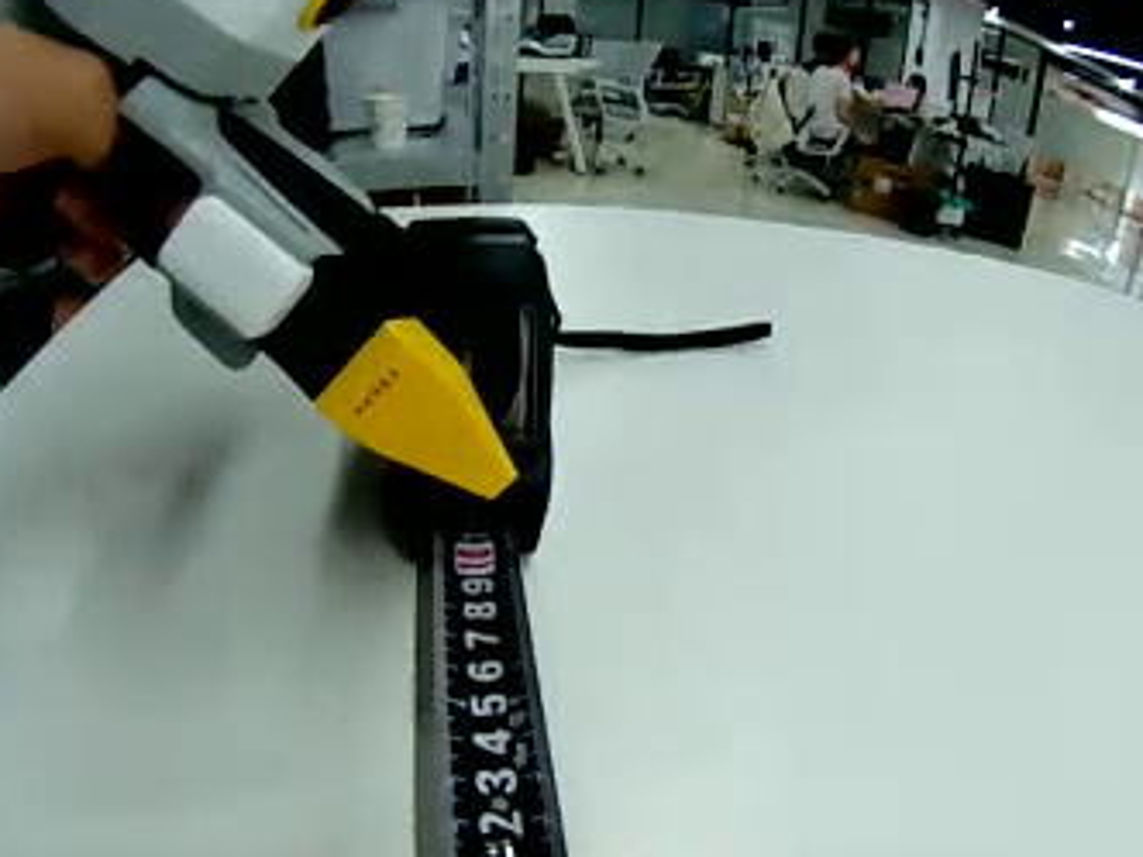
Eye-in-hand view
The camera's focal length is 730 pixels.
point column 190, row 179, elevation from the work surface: 4.4 inches
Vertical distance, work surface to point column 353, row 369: 2.6 inches
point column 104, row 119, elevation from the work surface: 5.1 inches
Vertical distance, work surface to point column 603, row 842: 0.0 inches
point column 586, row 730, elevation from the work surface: 0.0 inches
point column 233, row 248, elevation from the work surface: 3.7 inches
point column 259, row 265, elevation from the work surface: 3.6 inches
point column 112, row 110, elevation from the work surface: 5.1 inches
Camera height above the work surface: 5.6 inches
